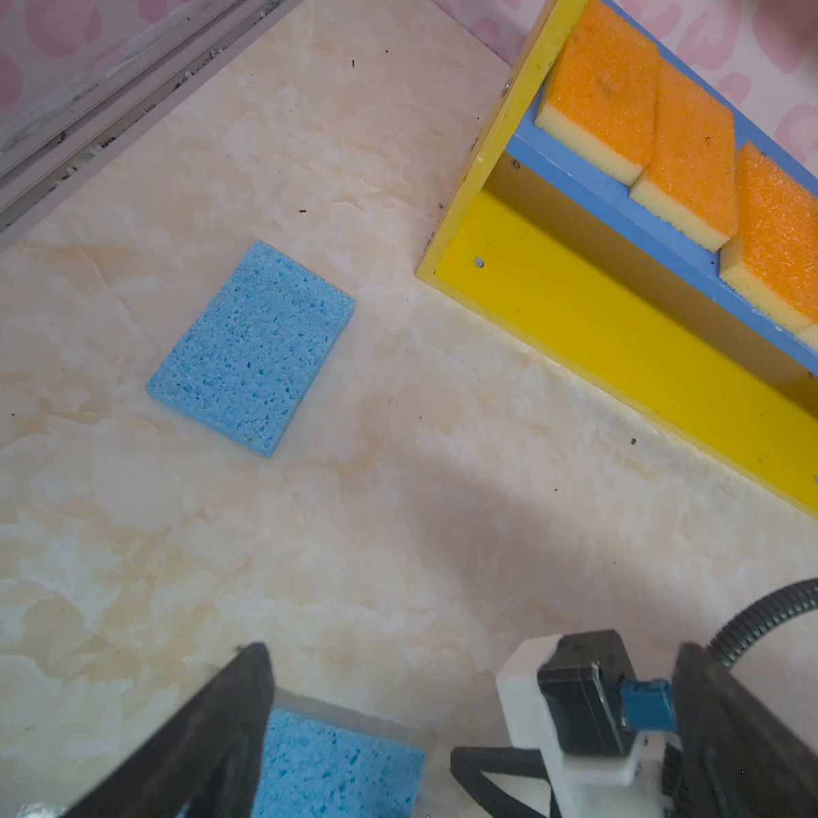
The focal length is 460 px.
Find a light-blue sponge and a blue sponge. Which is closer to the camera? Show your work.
Light-blue sponge: pixel (337, 774), depth ≈ 23.8 cm
Blue sponge: pixel (237, 373), depth ≈ 28.0 cm
Depths: 23.8 < 28.0
Closer: light-blue sponge
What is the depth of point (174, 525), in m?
0.255
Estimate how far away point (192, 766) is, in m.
0.068
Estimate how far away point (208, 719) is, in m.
0.073
